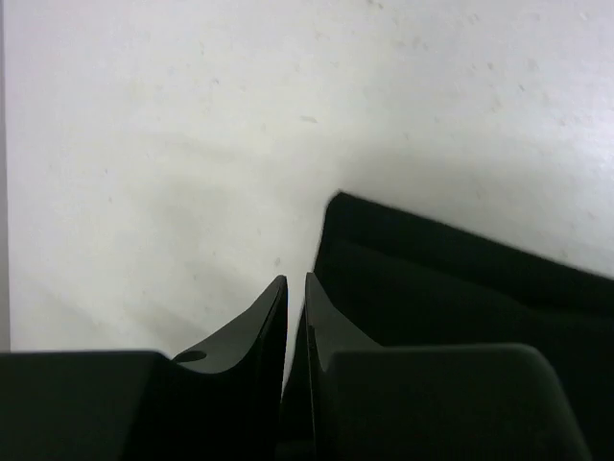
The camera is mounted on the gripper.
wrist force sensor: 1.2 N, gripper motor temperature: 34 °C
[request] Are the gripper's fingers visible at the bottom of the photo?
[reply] Yes, two dark gripper fingers can be seen there.
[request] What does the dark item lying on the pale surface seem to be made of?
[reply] It seems to be made of soft fabric.
[request] Distance of the spot seen at (460, 289) from the lens?
[reply] 0.166 m
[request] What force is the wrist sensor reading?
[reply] The wrist force sensor reads 1.2 N.
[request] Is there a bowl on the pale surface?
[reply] No, there isn't.
